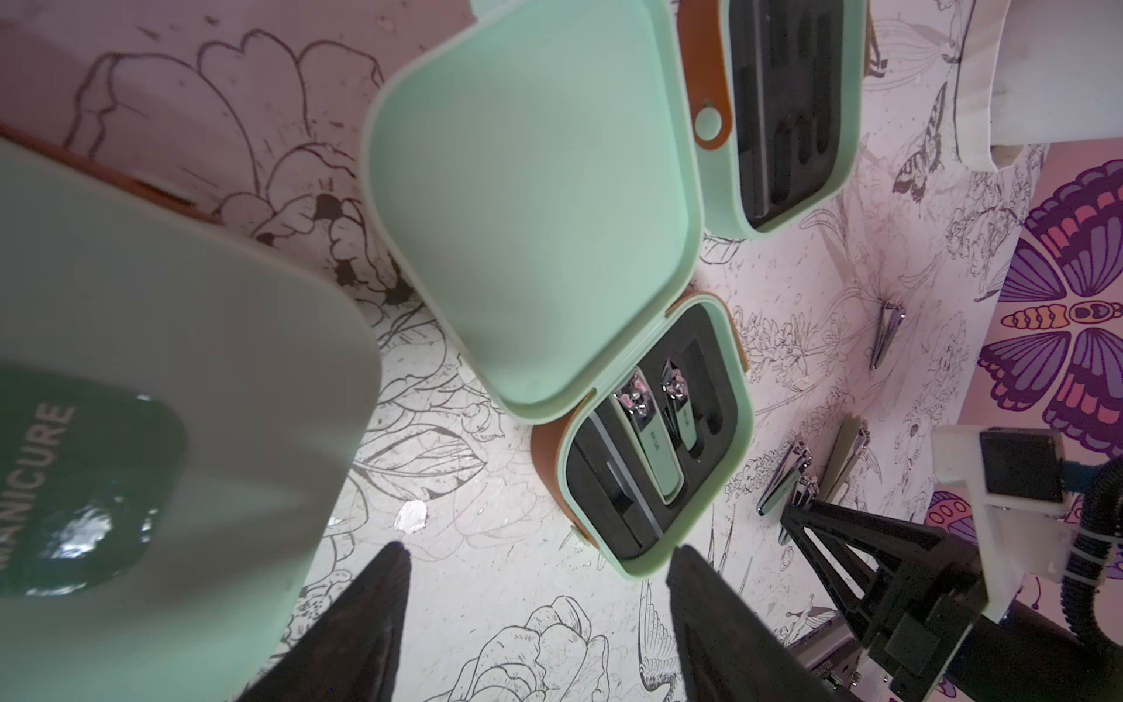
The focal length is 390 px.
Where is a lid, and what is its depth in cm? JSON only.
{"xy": [532, 193], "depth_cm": 11.3}
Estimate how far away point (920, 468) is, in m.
0.460
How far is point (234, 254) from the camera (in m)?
0.078
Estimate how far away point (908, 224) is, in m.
0.303
